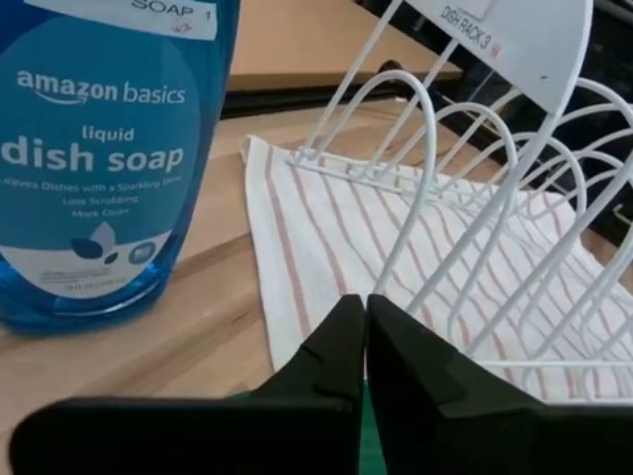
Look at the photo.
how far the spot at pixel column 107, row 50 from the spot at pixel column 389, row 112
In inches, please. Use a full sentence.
Going straight from the spot at pixel column 107, row 50 to the spot at pixel column 389, row 112 covers 23.3 inches.

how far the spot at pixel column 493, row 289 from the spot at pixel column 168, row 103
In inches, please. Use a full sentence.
Going straight from the spot at pixel column 493, row 289 to the spot at pixel column 168, row 103 covers 13.7 inches.

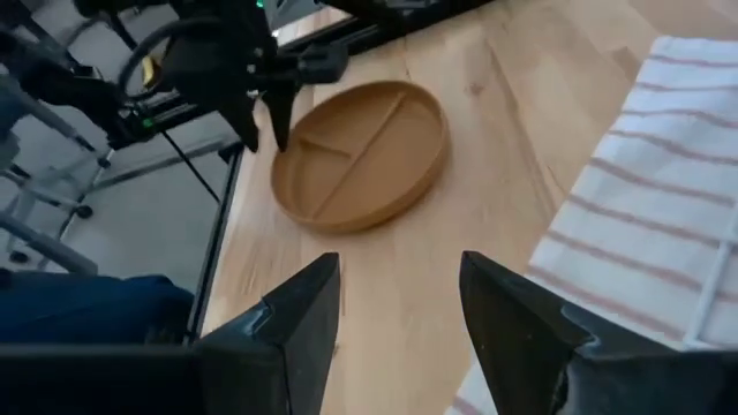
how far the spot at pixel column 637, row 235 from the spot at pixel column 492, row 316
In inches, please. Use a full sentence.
Going straight from the spot at pixel column 637, row 235 to the spot at pixel column 492, row 316 covers 7.9 inches.

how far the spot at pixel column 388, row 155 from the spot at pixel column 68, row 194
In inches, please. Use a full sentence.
Going straight from the spot at pixel column 388, row 155 to the spot at pixel column 68, row 194 covers 107.1 inches.

